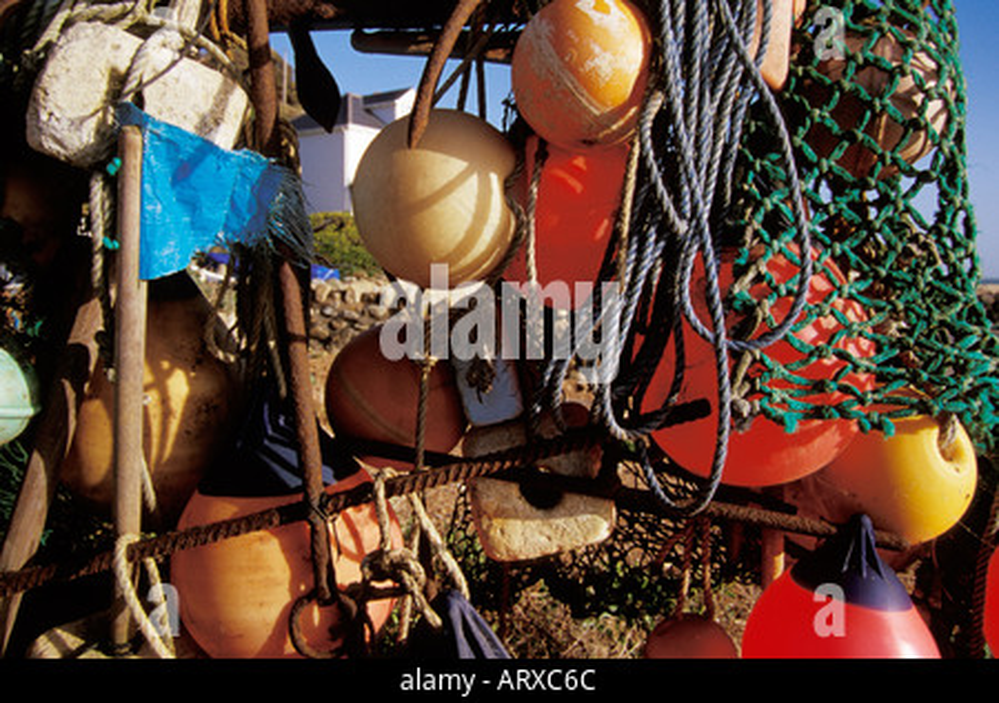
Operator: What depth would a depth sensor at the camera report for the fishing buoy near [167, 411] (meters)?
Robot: 1.37 meters
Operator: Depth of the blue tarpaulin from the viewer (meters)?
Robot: 1.21 meters
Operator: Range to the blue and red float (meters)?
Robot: 1.14 meters
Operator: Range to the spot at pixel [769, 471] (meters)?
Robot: 1.21 meters
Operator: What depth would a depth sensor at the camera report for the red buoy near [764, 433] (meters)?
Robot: 1.19 meters
